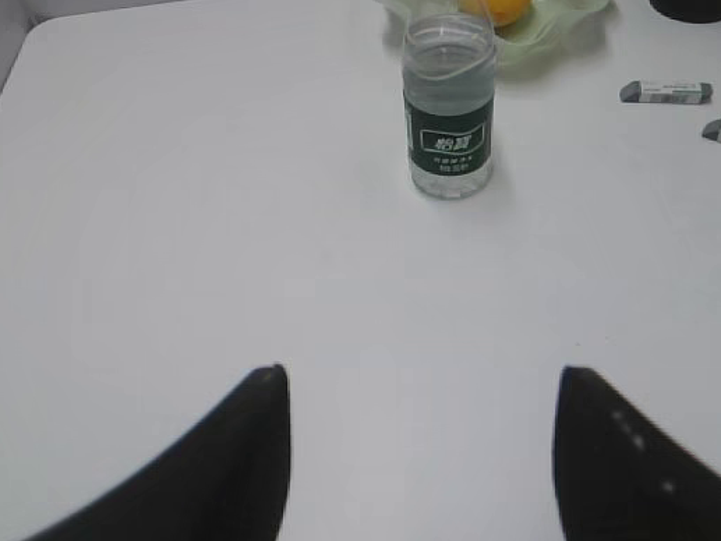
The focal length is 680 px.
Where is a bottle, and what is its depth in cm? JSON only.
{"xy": [449, 57], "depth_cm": 40.3}
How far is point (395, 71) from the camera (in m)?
0.584
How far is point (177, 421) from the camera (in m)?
0.383
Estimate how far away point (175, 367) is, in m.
0.406
